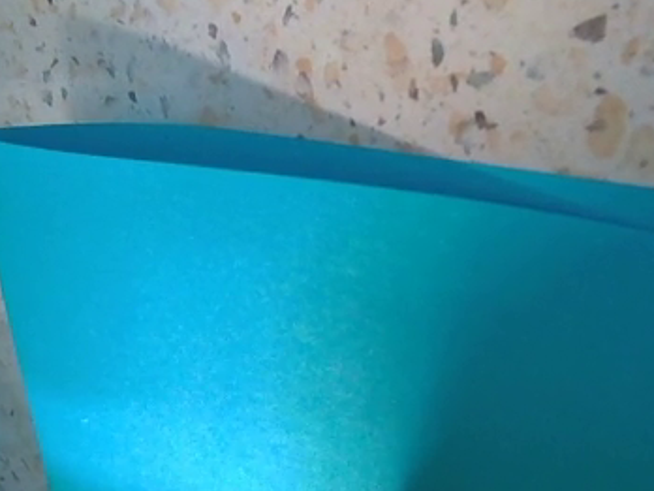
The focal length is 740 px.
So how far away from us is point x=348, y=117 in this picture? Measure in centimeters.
8.4 cm.
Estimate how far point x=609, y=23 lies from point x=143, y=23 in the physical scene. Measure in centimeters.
6.5 cm.
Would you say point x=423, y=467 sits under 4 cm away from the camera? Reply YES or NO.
NO.
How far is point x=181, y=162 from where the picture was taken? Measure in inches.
3.6 in.
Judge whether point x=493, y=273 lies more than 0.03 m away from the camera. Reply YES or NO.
YES.
